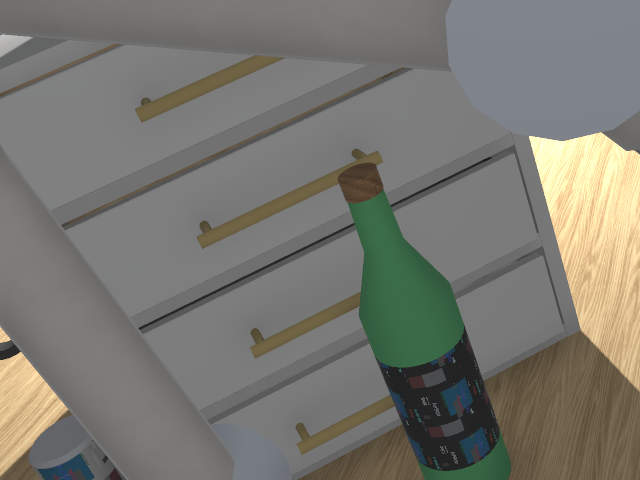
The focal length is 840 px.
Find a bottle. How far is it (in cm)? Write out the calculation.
Location: (421, 345)
Edge pixels: (370, 343), (459, 312)
Size in pixels = sqrt((459 - 370)^2 + (343 - 312)^2) = 94 px
Physical size ≈ 7.3 cm
Distance from the camera = focal length * physical size / size in pixels = 840 * 7.3 / 94 = 65.2 cm
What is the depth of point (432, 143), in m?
0.72
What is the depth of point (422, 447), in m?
0.69
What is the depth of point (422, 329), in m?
0.63
